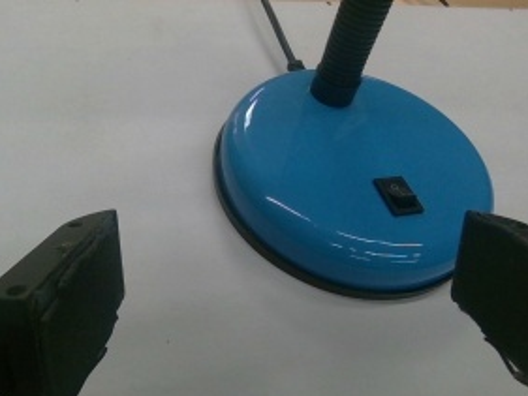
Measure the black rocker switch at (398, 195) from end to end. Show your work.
True size ≈ 2.0 cm
Endpoints: (387, 177), (410, 214)
Apparent size = √((410 − 387)² + (214 − 177)²) = 44 px
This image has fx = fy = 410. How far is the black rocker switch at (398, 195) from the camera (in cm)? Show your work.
Distance from the camera = focal length × true size ÷ apparent size = 410 × 2.0 ÷ 44 = 18.6 cm
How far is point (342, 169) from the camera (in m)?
0.19
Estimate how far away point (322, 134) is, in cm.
19.8
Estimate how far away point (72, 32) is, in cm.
26.4
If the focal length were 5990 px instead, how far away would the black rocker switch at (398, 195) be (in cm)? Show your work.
Distance from the camera = focal length × true size ÷ apparent size = 5990 × 2.0 ÷ 44 = 272.3 cm
